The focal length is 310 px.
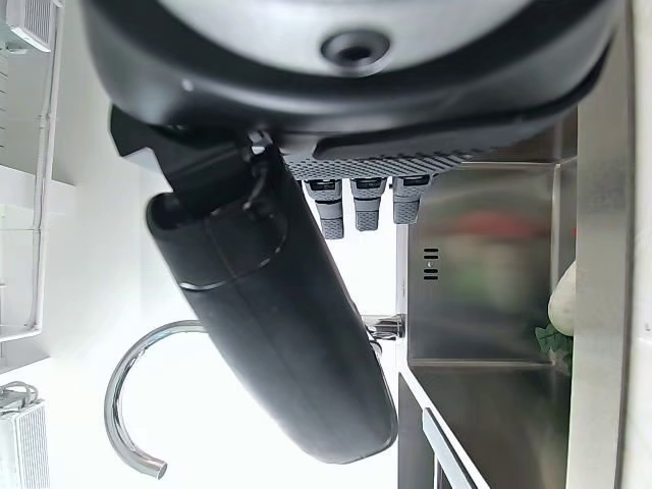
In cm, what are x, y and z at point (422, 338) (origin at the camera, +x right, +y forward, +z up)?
(13.5, 42.9, -11.7)

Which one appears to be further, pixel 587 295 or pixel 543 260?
pixel 543 260

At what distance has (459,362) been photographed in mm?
425

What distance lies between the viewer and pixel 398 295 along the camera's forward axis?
460 millimetres

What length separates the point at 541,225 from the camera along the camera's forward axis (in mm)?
410

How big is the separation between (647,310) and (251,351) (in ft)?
0.470

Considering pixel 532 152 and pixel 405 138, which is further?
pixel 532 152

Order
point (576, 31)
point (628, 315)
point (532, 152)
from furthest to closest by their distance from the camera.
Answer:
point (532, 152)
point (628, 315)
point (576, 31)

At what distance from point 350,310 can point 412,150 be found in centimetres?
3.8

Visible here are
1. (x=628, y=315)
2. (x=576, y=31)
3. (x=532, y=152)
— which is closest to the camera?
(x=576, y=31)

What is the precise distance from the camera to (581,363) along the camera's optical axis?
0.134m

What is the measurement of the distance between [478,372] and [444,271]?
0.140m

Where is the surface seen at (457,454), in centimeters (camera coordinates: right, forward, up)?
(11.7, 27.2, -17.7)

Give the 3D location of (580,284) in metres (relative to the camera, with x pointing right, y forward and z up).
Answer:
(0.108, 0.131, -0.013)

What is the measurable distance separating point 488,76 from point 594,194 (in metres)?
0.109

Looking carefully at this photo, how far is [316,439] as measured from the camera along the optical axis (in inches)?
3.23

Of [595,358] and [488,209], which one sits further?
[488,209]

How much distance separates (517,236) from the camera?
0.413 metres

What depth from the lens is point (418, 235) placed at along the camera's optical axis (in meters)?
0.424

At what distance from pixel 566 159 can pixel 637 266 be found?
1.186ft

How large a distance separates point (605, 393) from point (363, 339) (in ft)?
0.398

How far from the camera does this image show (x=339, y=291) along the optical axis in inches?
2.77

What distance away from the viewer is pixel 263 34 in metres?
0.042
